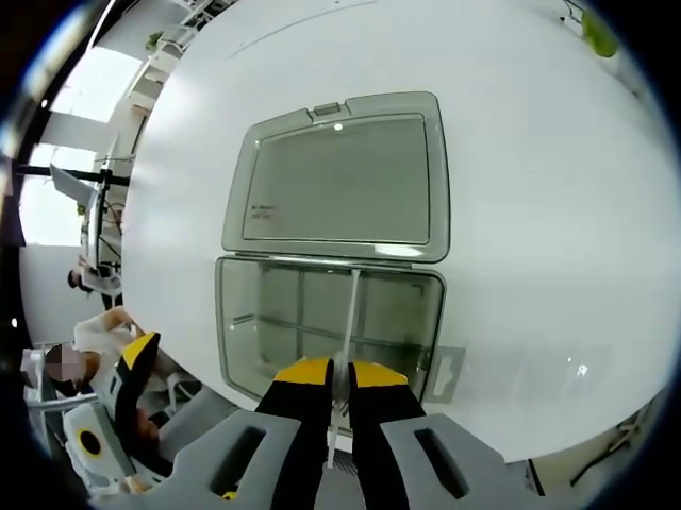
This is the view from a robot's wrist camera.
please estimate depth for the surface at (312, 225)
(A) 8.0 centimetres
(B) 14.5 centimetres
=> B
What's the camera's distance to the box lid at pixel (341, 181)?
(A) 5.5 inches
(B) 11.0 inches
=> A
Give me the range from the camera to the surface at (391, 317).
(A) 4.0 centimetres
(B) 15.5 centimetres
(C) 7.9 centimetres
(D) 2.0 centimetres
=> B
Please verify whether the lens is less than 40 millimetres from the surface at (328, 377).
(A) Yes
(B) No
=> B
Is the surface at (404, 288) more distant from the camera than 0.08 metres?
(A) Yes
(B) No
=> A
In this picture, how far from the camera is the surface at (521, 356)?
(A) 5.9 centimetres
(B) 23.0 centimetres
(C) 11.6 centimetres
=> C
